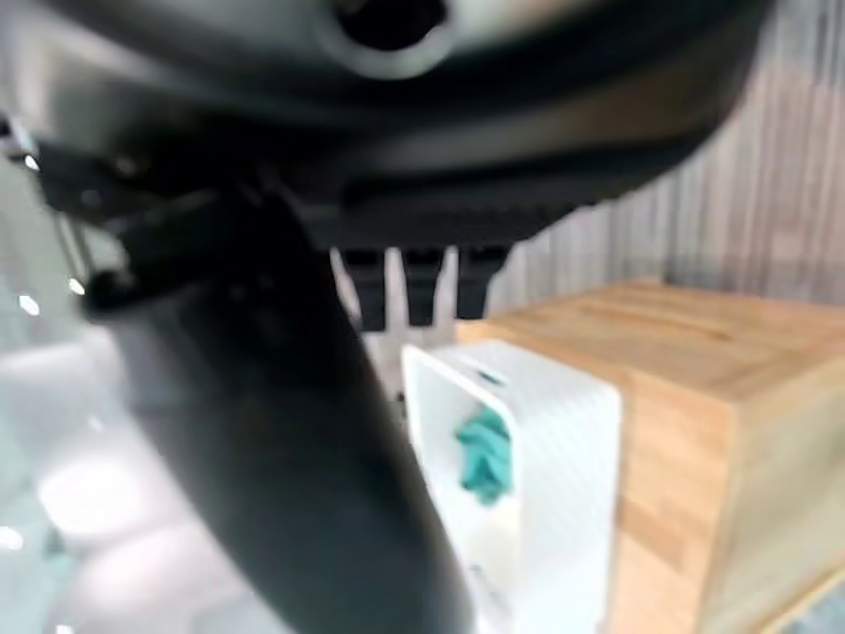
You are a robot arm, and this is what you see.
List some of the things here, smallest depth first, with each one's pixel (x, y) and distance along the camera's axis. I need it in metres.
1. wooden box: [732, 509]; 0.368 m
2. white plastic bin: [536, 562]; 0.429 m
3. teal cloth: [485, 439]; 0.553 m

